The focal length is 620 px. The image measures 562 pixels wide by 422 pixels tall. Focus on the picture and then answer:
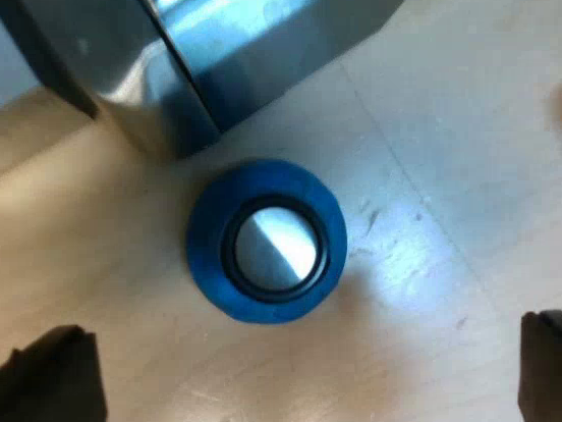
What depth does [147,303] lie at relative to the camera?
0.657 feet

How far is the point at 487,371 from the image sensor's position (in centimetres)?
20.7

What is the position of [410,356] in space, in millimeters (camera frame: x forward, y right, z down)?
(205, 44, 49)

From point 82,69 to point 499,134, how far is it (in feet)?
0.44

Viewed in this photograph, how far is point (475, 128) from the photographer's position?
206 mm

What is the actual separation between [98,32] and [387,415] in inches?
5.77

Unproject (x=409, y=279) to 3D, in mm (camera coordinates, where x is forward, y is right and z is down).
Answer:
(205, 43, 23)

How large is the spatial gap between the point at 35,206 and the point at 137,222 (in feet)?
0.10

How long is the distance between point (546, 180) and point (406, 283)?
0.193 feet

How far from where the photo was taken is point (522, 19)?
20.7 centimetres

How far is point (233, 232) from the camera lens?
194 millimetres

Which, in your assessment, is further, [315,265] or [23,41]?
[315,265]

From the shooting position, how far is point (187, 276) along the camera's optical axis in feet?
0.66

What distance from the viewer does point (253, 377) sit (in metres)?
0.20

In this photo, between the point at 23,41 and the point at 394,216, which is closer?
the point at 23,41

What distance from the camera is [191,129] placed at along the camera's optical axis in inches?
6.52
